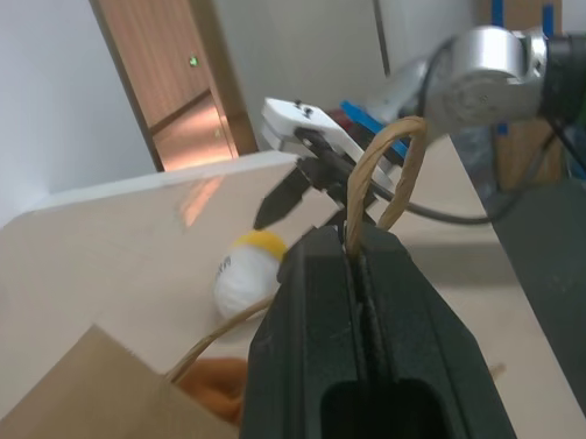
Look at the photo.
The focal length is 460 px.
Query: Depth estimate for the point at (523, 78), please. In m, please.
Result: 0.290 m
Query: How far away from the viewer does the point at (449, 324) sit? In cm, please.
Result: 6.5 cm
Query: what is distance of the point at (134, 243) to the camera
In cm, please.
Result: 59.2 cm
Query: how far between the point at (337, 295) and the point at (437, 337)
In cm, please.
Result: 1.5 cm
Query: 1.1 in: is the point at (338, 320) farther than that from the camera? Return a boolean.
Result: true
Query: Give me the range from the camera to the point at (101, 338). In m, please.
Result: 0.178 m
